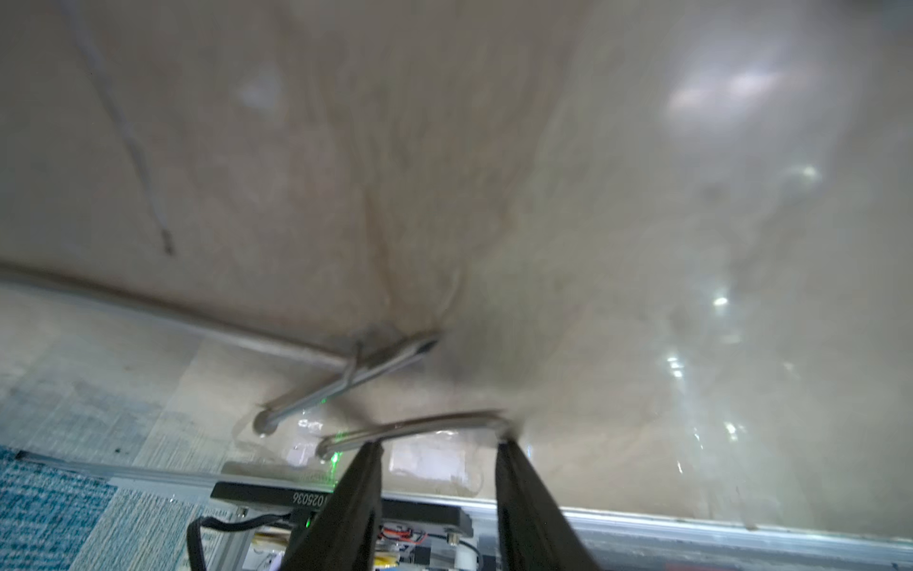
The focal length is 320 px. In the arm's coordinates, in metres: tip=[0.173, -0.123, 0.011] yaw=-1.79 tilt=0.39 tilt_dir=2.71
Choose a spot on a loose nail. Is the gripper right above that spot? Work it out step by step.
Loose nail: pixel (410, 428)
Going straight down, the gripper lands at: (448, 445)
Error right in the picture ≈ -0.010 m
Error up in the picture ≈ 0.014 m
Picture right, in the arm's axes = (cos(yaw), sin(yaw)) = (cos(-1.79), sin(-1.79)) = (-0.217, -0.976)
Picture up, in the arm's axes = (-sin(yaw), cos(yaw)) = (0.976, -0.217)
Move = error right × picture right + error up × picture up = -0.010 × (-0.217, -0.976) + 0.014 × (0.976, -0.217) = (0.016, 0.007) m
New position = tip + move = (0.173, -0.123) + (0.016, 0.007) = (0.189, -0.116) m
Distance to move = √(0.016² + 0.007²) = 0.017 m
Lined up (within 0.02 m)? 0.017 < 0.02, so yes
